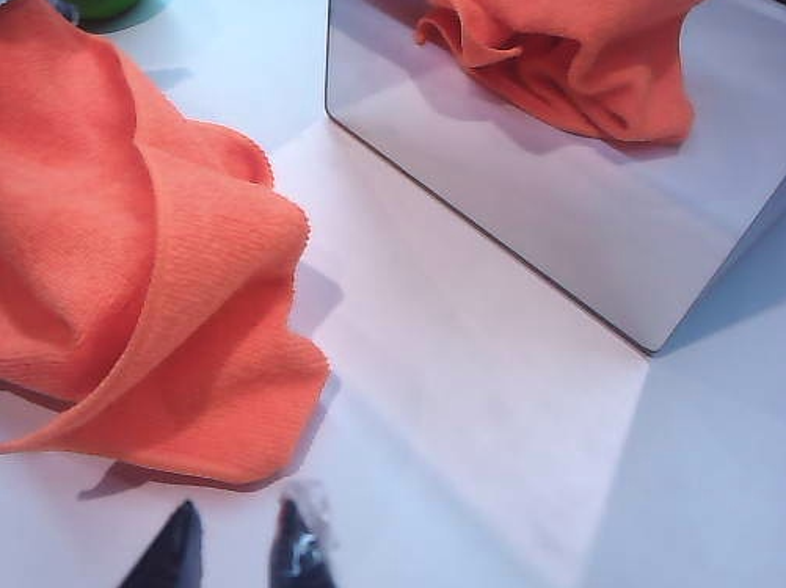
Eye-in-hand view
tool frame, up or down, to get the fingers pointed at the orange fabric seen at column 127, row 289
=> down
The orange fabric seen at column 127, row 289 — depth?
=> 239 millimeters
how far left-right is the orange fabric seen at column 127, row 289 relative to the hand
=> left: 55 millimeters
